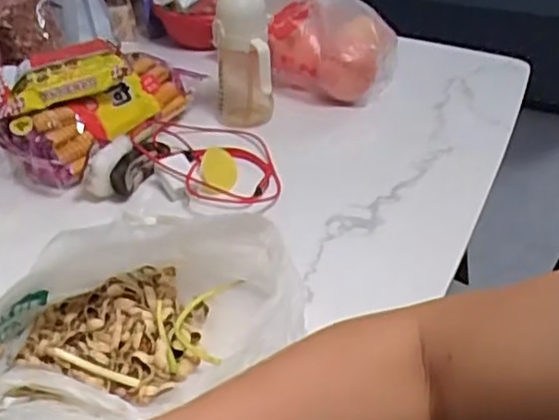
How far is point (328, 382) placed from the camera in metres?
0.349

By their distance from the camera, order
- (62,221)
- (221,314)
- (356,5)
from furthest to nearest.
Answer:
(356,5) > (62,221) > (221,314)

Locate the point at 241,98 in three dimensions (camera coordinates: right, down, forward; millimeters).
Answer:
(-55, -160, 950)

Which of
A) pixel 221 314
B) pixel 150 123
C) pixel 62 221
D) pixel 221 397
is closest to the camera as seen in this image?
pixel 221 397

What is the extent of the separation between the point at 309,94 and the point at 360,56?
9.3cm

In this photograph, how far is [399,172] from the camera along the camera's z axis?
0.922 metres

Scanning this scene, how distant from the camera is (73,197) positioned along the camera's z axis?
75.1 cm

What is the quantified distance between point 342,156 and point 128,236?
0.445 meters

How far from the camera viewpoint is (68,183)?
75.3cm

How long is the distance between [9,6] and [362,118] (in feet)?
1.699

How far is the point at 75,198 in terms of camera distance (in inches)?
29.58

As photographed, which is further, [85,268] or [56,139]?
[56,139]

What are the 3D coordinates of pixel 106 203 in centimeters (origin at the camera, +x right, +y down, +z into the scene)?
(-19.5, -0.7, 74.5)

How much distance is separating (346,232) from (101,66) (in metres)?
0.355

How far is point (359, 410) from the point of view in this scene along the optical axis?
0.349 meters

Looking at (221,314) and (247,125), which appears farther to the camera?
(247,125)

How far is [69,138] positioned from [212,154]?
16.9 centimetres

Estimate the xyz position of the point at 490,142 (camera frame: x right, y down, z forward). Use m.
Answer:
(0.257, -0.083, 0.827)

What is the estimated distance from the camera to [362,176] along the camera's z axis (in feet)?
3.013

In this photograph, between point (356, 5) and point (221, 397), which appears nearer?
point (221, 397)

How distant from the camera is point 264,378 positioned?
355mm

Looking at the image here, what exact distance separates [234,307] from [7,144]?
0.370 meters

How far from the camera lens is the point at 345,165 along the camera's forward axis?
2.977 feet
